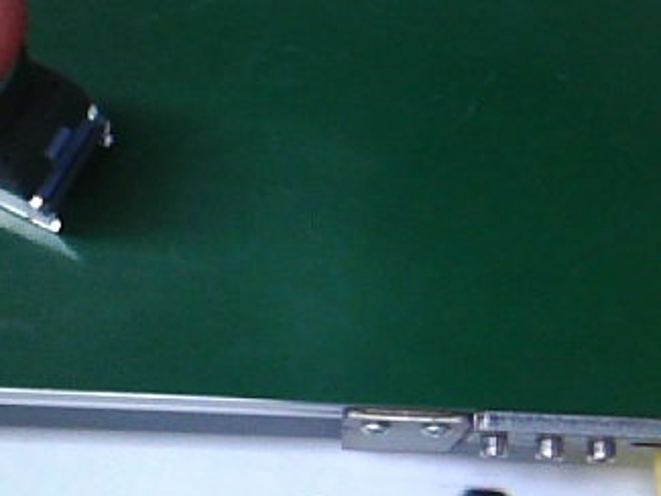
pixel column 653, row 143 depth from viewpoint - 0.272 m
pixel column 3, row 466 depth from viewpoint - 0.309 m
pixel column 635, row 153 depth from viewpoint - 0.271 m
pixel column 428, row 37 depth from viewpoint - 0.281 m
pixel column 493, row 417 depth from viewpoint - 0.249 m
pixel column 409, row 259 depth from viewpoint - 0.262 m
